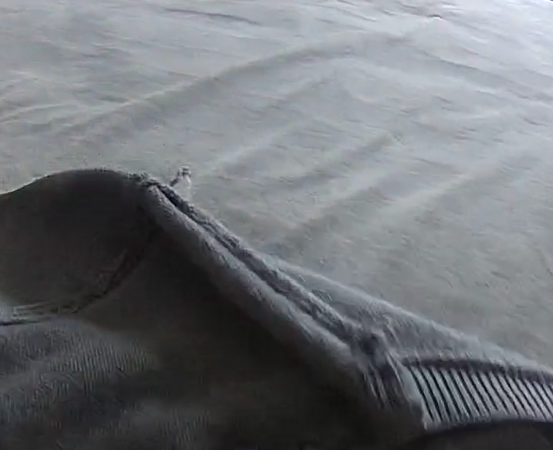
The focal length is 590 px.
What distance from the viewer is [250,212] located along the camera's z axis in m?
0.262

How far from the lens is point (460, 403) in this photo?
16.3 centimetres

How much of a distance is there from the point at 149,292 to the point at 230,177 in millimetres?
101

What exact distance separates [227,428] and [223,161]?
168mm

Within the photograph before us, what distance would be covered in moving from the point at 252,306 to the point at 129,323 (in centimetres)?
4.1

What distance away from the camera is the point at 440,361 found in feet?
0.564

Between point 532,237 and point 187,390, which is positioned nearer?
point 187,390

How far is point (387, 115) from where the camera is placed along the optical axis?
0.381m

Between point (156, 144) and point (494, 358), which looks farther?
point (156, 144)

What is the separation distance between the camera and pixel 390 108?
0.392 m

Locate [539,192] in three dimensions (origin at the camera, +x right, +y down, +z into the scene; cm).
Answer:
(15.3, -2.3, 32.2)

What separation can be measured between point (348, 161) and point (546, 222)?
0.111 m

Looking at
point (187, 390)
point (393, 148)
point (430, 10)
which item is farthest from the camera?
point (430, 10)

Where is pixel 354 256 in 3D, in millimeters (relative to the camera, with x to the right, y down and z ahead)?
(32, 13, 243)

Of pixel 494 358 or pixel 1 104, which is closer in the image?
pixel 494 358

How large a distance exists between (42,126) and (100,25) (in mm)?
226

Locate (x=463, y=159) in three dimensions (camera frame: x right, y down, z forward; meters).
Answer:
(0.111, -0.041, 0.342)

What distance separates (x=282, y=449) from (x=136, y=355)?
0.054 metres

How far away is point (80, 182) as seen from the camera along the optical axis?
9.09 inches

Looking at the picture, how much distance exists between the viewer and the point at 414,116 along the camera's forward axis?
0.387 metres

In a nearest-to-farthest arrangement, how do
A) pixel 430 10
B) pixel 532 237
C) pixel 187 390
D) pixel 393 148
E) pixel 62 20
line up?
pixel 187 390
pixel 532 237
pixel 393 148
pixel 62 20
pixel 430 10

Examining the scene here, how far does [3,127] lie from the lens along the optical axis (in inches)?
12.44

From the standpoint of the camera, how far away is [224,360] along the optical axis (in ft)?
0.586
